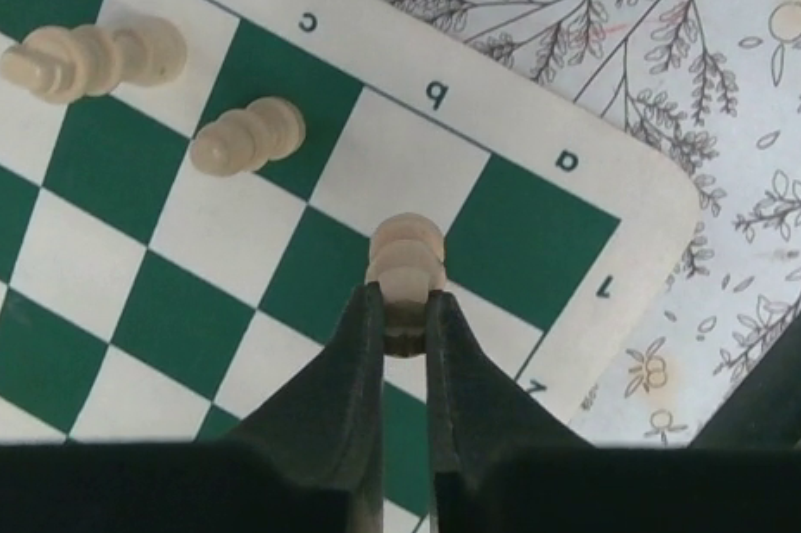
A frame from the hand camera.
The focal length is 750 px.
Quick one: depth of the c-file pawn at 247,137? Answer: 168mm.
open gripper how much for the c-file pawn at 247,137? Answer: 15mm.
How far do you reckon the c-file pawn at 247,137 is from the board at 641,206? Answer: 98mm.
